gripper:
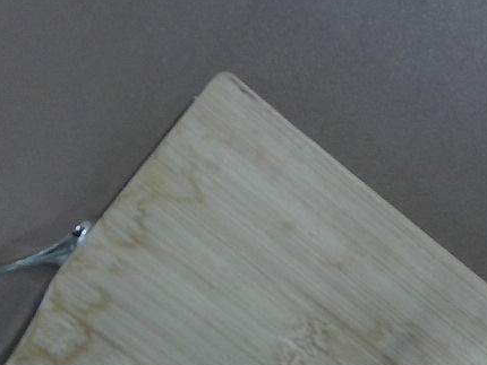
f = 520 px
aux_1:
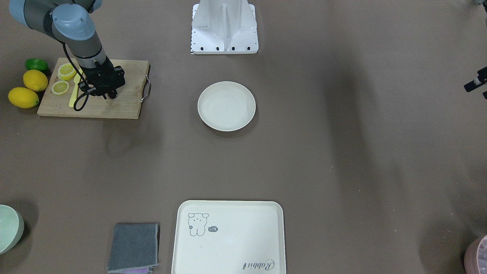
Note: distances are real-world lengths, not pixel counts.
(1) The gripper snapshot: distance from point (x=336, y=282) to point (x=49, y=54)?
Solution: Approximately 0.115 meters
